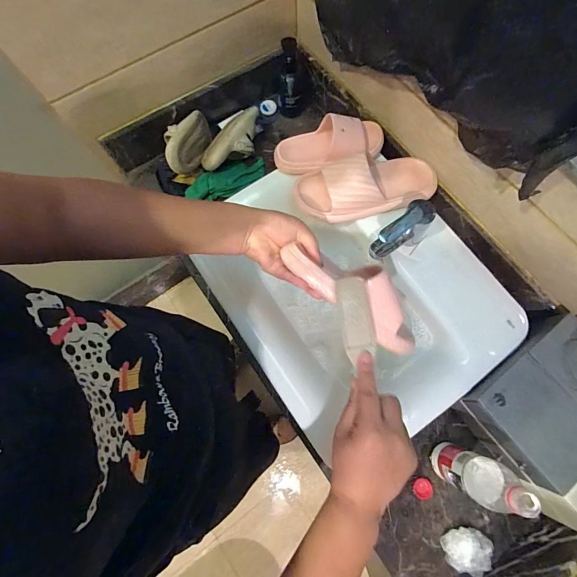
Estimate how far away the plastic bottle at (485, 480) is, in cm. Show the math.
Opposite edges: (435, 446), (538, 517)
Real size parallel to the image plane ~ 19.0 cm
Size in the image = sqrt((538 - 435)**2 + (517 - 446)**2) = 125 px
Focal length ~ 330 px
Distance = focal length * real size / size in the image = 330 * 19.0 / 125 = 50.2 cm
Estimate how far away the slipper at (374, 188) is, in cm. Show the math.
Opposite edges: (297, 203), (430, 166)
Real size parallel to the image plane ~ 25.6 cm
Size in the image = sqrt((430 - 297)**2 + (203 - 166)**2) = 138 px
Distance = focal length * real size / size in the image = 330 * 25.6 / 138 = 61.2 cm
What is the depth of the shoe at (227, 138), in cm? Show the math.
Opposite edges: (257, 107), (206, 171)
Real size parallel to the image plane ~ 18.2 cm
Size in the image = sqrt((257 - 206)**2 + (171 - 107)**2) = 82 px
Distance = focal length * real size / size in the image = 330 * 18.2 / 82 = 73.2 cm
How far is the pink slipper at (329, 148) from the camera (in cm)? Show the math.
Opposite edges: (273, 154), (382, 128)
Real size parallel to the image plane ~ 21.4 cm
Size in the image = sqrt((382 - 273)**2 + (154 - 128)**2) = 112 px
Distance = focal length * real size / size in the image = 330 * 21.4 / 112 = 63.1 cm
